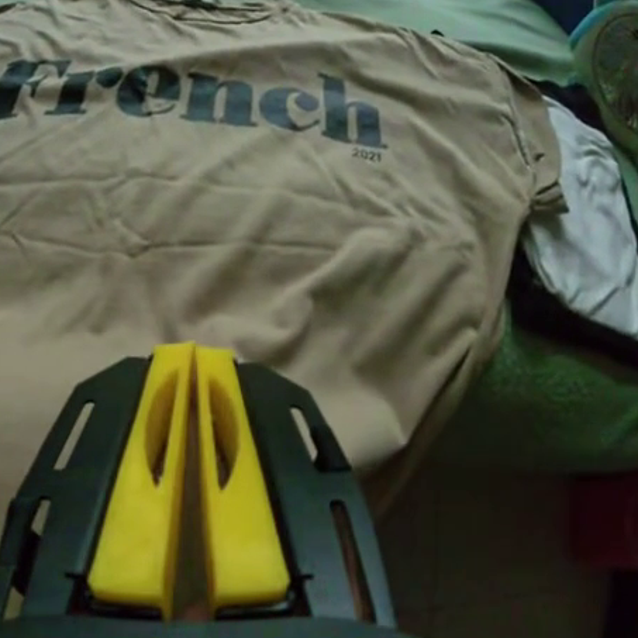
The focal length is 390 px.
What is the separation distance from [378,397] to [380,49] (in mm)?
387

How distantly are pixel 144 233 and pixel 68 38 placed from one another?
0.987ft

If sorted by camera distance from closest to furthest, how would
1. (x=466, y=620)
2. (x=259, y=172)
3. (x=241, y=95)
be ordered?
(x=259, y=172)
(x=241, y=95)
(x=466, y=620)

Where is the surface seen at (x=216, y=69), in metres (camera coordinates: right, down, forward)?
(-0.084, -0.245, 0.338)

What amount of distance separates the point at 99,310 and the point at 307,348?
0.133 meters

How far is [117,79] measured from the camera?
0.298m

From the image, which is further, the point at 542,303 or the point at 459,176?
the point at 459,176

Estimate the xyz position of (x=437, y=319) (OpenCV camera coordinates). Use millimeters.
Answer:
(87, -1, 290)

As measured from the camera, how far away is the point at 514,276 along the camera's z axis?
1.030 feet

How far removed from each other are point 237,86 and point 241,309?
0.239 metres

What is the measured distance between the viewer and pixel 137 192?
25.5cm

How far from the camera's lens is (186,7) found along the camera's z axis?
15.29 inches

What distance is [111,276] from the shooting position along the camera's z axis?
227 millimetres

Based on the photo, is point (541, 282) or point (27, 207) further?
point (541, 282)

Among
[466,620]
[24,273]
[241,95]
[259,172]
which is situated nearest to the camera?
[24,273]

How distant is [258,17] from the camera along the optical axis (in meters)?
0.414

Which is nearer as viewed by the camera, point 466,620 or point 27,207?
point 27,207

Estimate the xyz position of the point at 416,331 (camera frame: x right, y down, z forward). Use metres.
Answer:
(0.069, 0.008, 0.281)

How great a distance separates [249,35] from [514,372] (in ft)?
1.397

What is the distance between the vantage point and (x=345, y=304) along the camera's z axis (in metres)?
0.264

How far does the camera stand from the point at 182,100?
0.316 metres

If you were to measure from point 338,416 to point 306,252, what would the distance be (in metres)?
0.110

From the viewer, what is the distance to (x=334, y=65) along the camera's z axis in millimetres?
383
